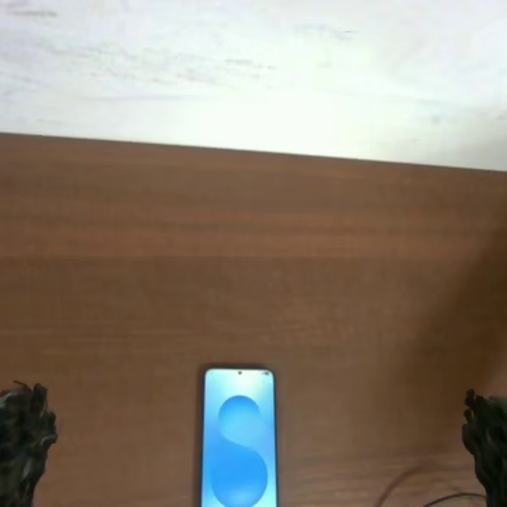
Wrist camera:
> Should you shift left or right to be lined up with the phone?
A) left
B) right
A) left
> Estimate the camera's range to the phone.
A) 679 millimetres
B) 214 millimetres
C) 315 millimetres
D) 462 millimetres
D) 462 millimetres
